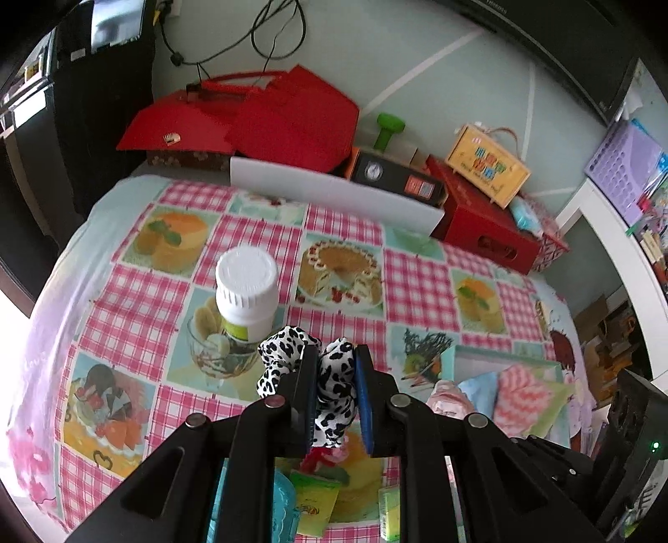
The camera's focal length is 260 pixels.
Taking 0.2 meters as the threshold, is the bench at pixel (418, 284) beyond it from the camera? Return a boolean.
true
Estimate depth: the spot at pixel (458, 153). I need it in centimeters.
about 53.3 centimeters
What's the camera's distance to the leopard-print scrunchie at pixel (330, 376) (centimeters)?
about 10.9 centimeters
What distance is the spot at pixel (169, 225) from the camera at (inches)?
about 12.0 inches
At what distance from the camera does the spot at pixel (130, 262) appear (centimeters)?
about 25.8 centimeters
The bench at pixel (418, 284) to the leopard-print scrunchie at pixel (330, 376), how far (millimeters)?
about 292 millimeters
